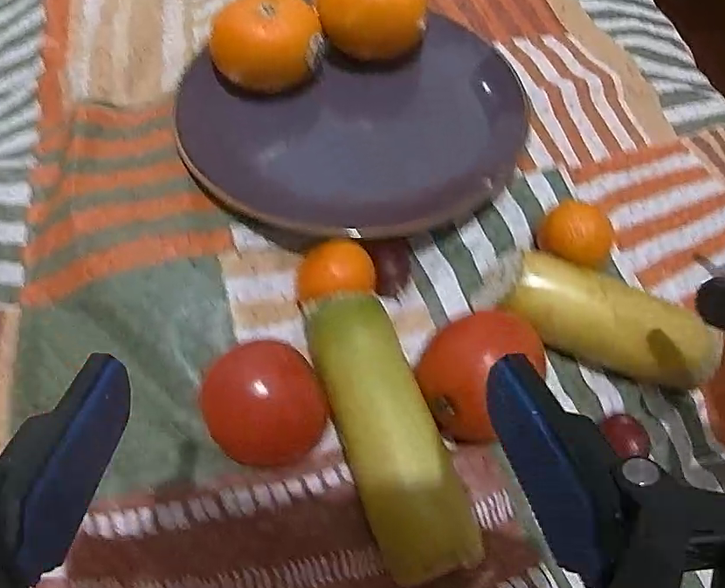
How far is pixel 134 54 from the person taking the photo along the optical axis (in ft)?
0.954

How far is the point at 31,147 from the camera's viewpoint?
0.859ft

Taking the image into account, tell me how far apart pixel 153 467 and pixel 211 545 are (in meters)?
0.039

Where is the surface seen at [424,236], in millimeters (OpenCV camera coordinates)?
(30, -27, 255)

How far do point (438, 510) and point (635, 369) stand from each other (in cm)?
10.6

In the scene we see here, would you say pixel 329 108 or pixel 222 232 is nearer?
pixel 222 232

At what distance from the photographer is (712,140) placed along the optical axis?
307mm

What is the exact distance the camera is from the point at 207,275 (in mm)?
226

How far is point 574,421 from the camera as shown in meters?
0.093

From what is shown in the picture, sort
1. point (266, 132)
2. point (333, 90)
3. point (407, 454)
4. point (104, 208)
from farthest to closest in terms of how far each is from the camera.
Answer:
point (333, 90), point (266, 132), point (104, 208), point (407, 454)

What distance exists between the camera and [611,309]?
0.202m

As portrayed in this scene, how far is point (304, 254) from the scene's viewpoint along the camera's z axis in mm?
246

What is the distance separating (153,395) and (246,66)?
0.571 feet

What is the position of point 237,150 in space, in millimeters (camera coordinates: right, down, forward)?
(-63, -72, 258)

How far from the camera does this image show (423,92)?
294 millimetres

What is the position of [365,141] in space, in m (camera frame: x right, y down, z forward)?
(0.002, -0.080, 0.274)

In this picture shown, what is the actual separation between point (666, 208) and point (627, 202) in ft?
0.089

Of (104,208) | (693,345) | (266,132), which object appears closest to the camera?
(693,345)

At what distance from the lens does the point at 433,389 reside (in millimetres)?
190

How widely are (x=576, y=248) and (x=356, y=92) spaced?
0.153m

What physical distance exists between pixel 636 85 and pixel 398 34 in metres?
0.173

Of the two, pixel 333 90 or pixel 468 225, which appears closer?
pixel 468 225

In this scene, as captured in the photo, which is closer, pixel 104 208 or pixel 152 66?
pixel 104 208
